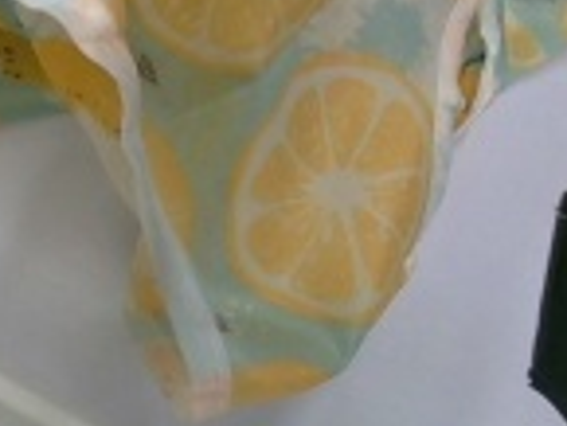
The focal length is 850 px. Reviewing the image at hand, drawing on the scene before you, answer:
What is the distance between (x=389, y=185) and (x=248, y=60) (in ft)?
0.120

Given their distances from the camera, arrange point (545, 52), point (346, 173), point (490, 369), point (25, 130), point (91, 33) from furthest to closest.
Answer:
point (545, 52) > point (490, 369) > point (25, 130) > point (346, 173) > point (91, 33)

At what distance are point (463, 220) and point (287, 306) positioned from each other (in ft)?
0.358

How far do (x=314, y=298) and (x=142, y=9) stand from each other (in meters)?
0.061

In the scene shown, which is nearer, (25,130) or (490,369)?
(25,130)

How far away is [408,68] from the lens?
0.558 ft

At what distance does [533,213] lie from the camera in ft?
0.876

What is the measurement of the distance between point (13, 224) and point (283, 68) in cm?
8.6

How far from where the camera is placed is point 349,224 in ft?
0.541

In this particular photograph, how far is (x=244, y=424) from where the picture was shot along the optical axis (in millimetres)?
217

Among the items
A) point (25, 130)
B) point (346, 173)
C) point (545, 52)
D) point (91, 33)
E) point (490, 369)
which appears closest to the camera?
point (91, 33)

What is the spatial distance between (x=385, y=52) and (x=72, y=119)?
0.286ft

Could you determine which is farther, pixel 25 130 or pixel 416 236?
pixel 25 130

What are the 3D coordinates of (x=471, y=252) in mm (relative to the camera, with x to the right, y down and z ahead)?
(51, 11, 255)

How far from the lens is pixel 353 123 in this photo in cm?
16.5

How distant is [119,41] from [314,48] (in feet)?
0.160

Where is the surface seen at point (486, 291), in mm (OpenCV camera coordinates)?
(54, 21, 255)

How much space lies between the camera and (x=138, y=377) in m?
0.209

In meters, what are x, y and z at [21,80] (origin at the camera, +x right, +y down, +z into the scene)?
(-0.064, -0.033, 0.199)

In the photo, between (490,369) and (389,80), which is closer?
(389,80)

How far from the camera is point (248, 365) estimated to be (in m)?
0.154

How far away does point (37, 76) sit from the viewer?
7.90 inches

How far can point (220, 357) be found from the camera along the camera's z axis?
150 mm
